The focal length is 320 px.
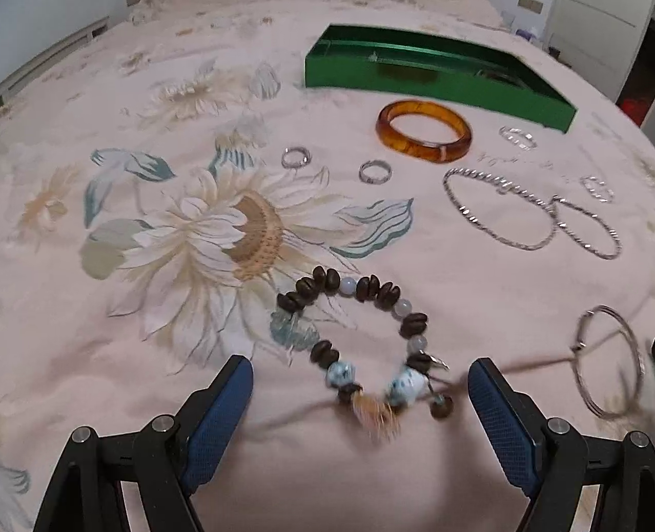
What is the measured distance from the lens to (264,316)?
133 millimetres

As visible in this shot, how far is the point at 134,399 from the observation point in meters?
0.11

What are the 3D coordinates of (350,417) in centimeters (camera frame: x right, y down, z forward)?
(0.8, 5.8, 11.2)

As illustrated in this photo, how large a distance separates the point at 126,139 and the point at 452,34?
67.5 cm

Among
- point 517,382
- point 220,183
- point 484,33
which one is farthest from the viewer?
point 484,33

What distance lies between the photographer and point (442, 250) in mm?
156

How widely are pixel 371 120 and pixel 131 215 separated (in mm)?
191

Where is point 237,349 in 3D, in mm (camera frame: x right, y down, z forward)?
(-38, 34, 125)

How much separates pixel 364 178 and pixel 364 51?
0.31 metres

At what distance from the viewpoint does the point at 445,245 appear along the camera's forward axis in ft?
0.52

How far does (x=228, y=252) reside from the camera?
149 mm

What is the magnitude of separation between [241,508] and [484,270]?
158mm

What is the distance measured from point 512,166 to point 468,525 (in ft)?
0.78

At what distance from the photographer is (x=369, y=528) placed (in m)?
0.09

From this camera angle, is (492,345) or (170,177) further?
(170,177)

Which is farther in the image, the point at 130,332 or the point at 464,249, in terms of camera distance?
the point at 464,249

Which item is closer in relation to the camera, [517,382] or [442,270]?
[517,382]

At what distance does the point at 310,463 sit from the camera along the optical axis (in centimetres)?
10.2

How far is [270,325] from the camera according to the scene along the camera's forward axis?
131 mm

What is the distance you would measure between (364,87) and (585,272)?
0.822ft

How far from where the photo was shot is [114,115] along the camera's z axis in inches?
10.30

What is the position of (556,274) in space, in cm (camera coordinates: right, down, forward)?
(13.4, 0.5, 15.0)

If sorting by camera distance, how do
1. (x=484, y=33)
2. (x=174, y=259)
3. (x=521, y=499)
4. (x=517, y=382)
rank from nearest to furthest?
(x=521, y=499), (x=517, y=382), (x=174, y=259), (x=484, y=33)
